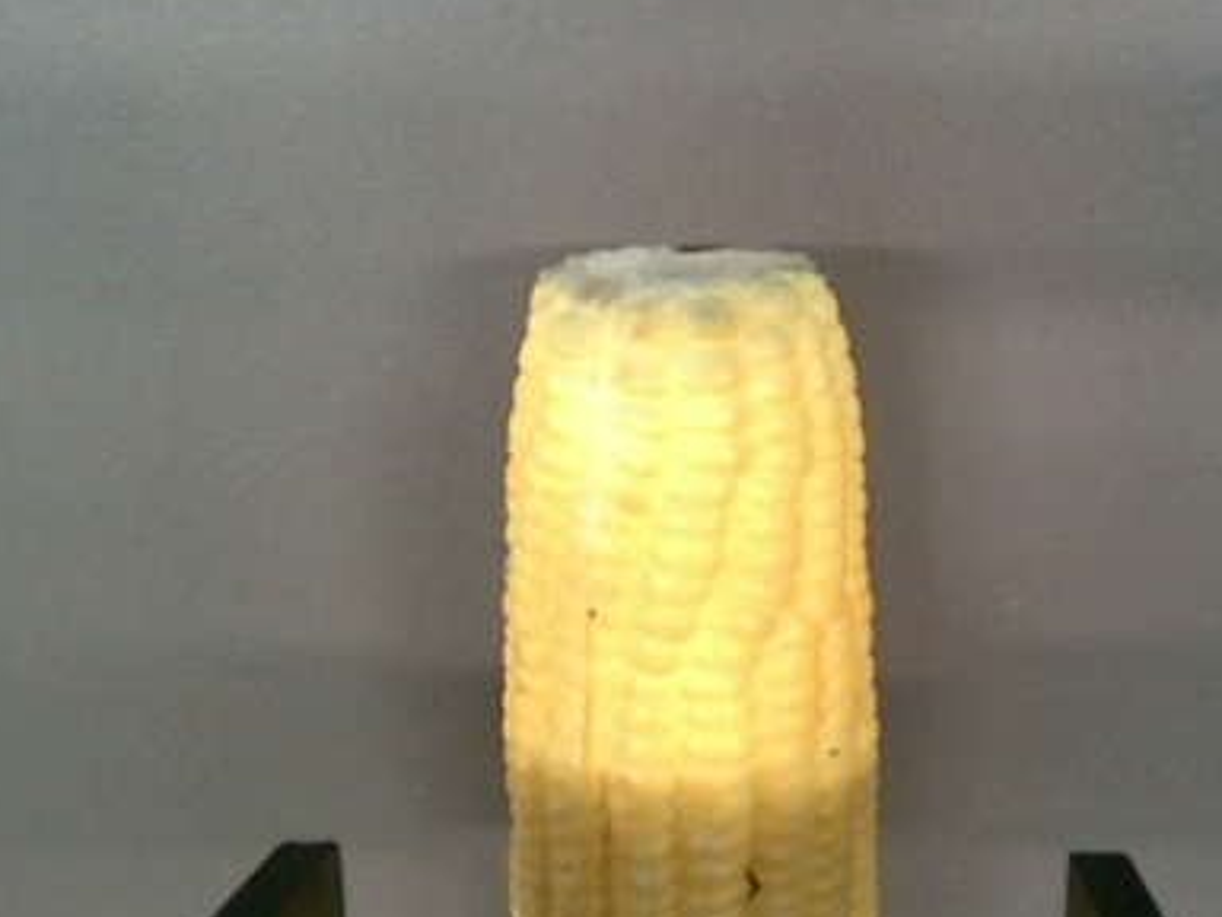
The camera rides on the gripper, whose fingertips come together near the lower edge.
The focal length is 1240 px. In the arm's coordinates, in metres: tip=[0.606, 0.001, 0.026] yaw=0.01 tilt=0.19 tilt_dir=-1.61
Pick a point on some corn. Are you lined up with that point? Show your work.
Corn: at (695, 679)
Where the gripper would land: (716, 880)
Offset right in the picture ≈ 0.000 m
Offset up in the picture ≈ 0.040 m
Picture right, in the arm's axes = (cos(yaw), sin(yaw)) = (cos(0.01), sin(0.01)) = (1.000, 0.010)
Picture up, in the arm's axes = (-sin(yaw), cos(yaw)) = (-0.010, 1.000)
Move = offset right × picture right + offset up × picture up = 0.000 × (1.000, 0.010) + 0.040 × (-0.010, 1.000) = (0.000, 0.040) m
Goal = tip + move = (0.606, 0.001) + (0.000, 0.040) = (0.606, 0.041) m
Distance to move = √(0.000² + 0.040²) = 0.040 m
Lined up (within 0.02 m)? 0.040 ≥ 0.02, so no
